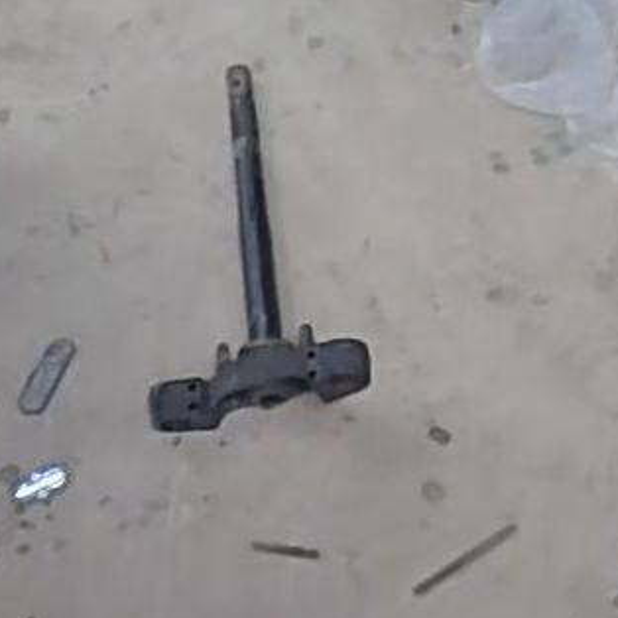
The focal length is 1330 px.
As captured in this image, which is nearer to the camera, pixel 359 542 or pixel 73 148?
pixel 359 542

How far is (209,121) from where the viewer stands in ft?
4.017

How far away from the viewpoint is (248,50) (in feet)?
4.204

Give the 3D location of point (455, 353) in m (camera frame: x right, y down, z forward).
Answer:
(0.122, 0.037, 1.104)

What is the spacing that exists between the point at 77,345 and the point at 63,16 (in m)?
0.379

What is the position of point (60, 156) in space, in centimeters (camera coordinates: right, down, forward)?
(-22.5, -13.9, 121.3)

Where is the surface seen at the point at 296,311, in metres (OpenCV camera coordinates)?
(-0.010, 0.002, 1.086)

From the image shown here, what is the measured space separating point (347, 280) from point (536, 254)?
16.8 centimetres

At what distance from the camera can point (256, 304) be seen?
1098 millimetres

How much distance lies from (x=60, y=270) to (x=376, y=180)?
293mm

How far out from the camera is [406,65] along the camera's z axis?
1.284m

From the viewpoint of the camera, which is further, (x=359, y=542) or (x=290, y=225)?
(x=290, y=225)

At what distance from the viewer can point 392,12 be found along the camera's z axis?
4.334 feet

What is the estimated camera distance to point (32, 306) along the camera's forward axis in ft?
3.695

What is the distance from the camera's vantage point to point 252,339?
1083 mm

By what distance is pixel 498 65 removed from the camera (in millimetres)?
1280

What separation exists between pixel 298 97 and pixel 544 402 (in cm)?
38.6

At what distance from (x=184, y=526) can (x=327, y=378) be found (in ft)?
0.506

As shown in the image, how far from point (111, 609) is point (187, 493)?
0.103 m

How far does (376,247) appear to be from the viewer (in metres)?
1.170
